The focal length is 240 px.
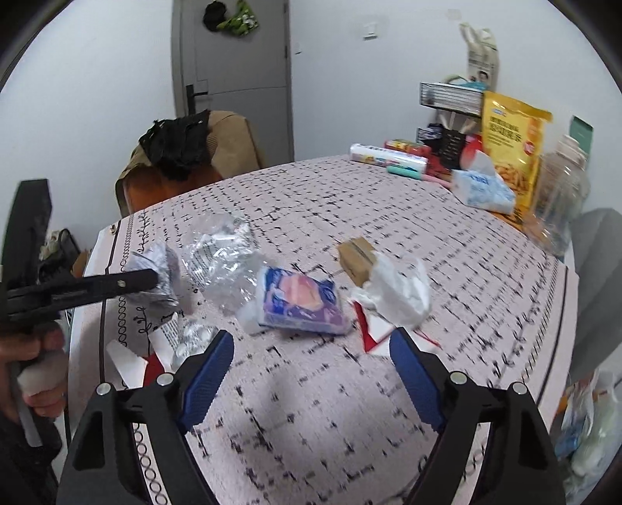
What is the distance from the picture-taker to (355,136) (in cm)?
120.5

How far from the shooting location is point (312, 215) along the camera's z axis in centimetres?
34.7

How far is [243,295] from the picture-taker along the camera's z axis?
0.192 meters

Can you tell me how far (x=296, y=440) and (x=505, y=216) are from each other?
543mm

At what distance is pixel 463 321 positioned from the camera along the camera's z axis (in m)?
0.193

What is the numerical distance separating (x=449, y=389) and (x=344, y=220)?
0.291 m

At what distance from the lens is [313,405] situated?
14.6 cm

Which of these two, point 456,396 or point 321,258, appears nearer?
point 456,396

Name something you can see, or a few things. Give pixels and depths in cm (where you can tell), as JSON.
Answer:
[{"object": "white crumpled wrapper", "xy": [400, 289], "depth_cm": 15.5}, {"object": "small brown box", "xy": [356, 258], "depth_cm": 22.7}, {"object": "tissue pack", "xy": [482, 187], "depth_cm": 35.8}, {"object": "table", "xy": [350, 389], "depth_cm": 15.4}, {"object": "yellow snack bag", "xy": [509, 144]}, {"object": "black rack", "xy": [451, 97], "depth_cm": 55.7}]

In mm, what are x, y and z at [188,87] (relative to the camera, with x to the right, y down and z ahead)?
(-803, -1174, 1072)

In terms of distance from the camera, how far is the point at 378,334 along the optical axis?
18.4 cm

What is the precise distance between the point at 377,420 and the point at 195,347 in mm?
138

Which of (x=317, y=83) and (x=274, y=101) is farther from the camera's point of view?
(x=274, y=101)

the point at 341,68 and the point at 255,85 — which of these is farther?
the point at 255,85

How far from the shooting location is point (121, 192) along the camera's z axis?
24.97 inches

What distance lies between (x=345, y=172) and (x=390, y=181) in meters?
0.111

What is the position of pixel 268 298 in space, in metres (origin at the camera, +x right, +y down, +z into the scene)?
(-0.030, 0.022, 0.163)

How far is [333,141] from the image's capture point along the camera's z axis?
1377mm
